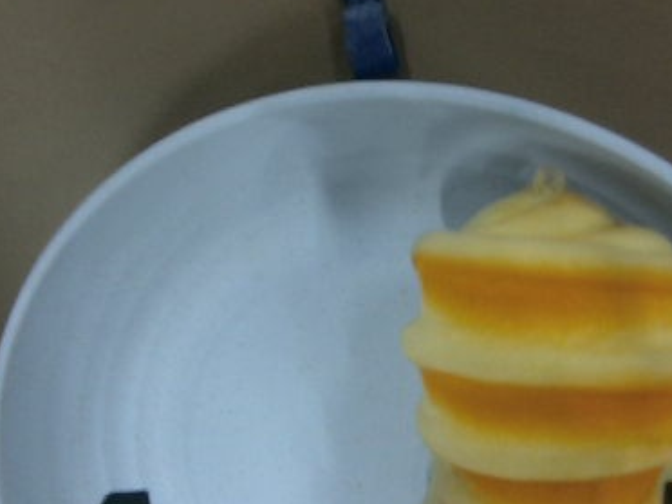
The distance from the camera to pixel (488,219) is 17.1 cm.
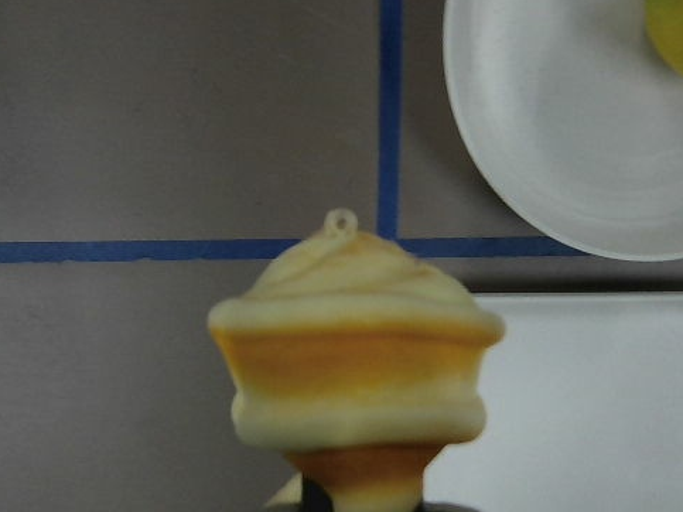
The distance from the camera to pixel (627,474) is 36.9 cm.
